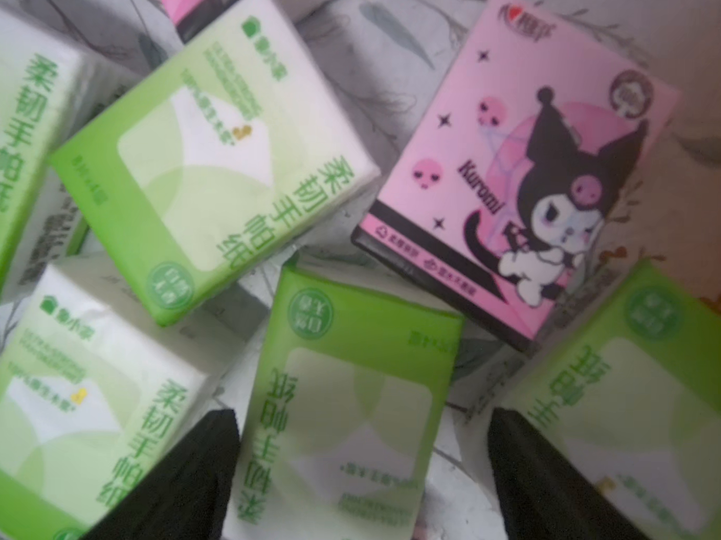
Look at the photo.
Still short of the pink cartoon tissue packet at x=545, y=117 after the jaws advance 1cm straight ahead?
Yes.
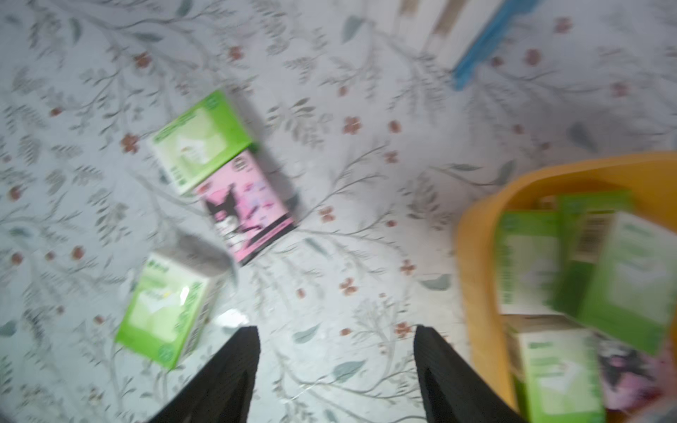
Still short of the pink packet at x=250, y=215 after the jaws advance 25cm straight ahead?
No.
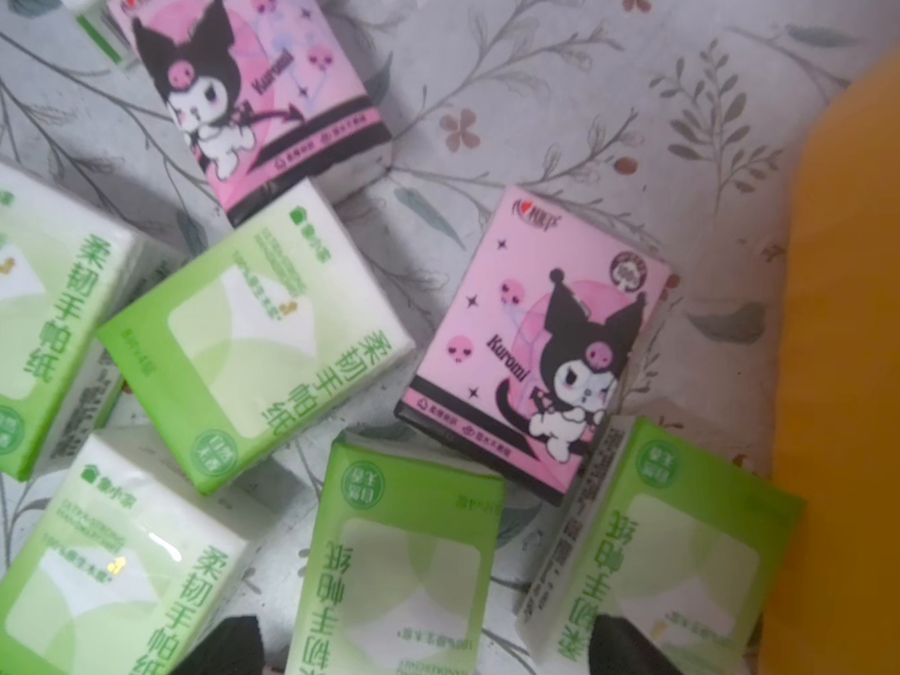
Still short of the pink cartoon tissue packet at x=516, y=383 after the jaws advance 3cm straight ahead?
Yes.
